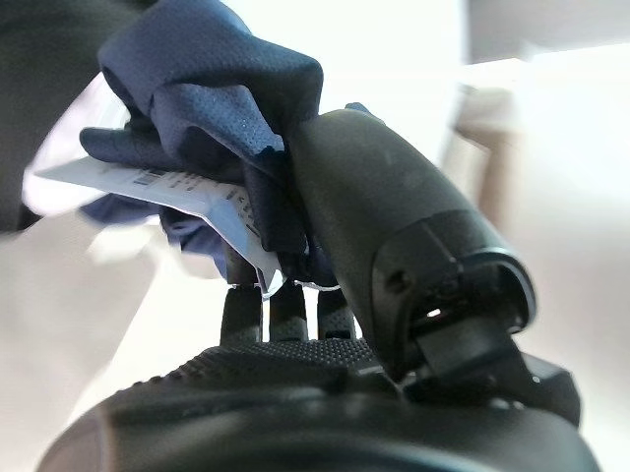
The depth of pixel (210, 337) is 54.5 cm.
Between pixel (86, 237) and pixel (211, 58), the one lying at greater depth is pixel (86, 237).
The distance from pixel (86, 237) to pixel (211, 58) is 36.6 cm.
